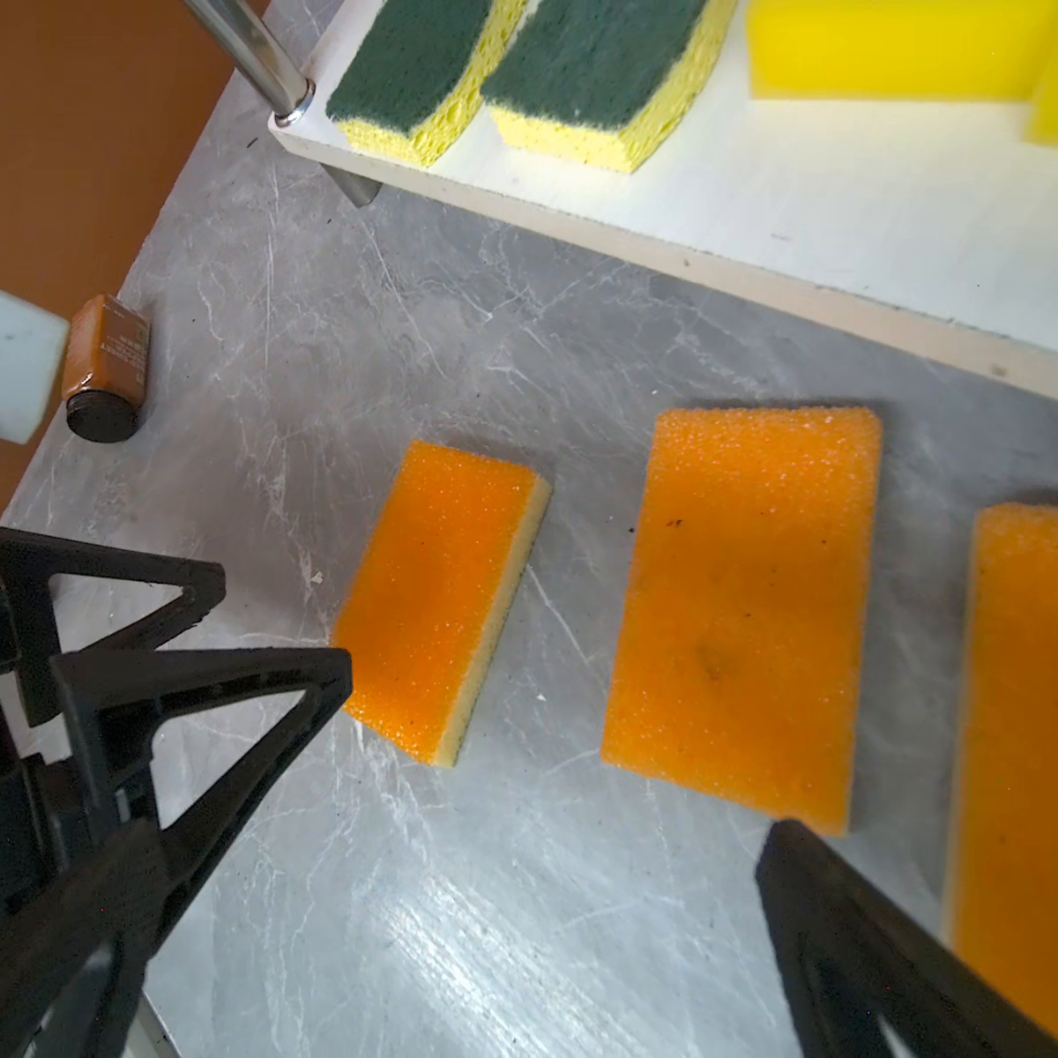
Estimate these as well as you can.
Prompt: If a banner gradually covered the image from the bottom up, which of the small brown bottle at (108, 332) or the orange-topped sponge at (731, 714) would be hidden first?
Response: The orange-topped sponge

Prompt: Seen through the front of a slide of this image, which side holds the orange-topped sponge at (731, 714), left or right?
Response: Right

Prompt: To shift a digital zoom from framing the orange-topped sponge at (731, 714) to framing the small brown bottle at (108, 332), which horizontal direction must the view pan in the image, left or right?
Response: Left

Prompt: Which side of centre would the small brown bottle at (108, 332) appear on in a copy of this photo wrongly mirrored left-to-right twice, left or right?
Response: Left

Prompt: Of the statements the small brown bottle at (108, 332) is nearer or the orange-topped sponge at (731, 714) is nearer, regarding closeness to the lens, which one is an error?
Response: The small brown bottle is nearer

